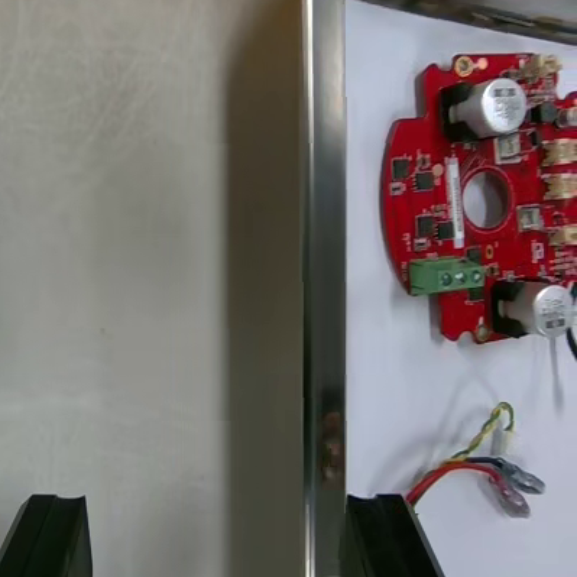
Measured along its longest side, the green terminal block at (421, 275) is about 0.9 inches.
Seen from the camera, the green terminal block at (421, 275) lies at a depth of 6.7 inches.
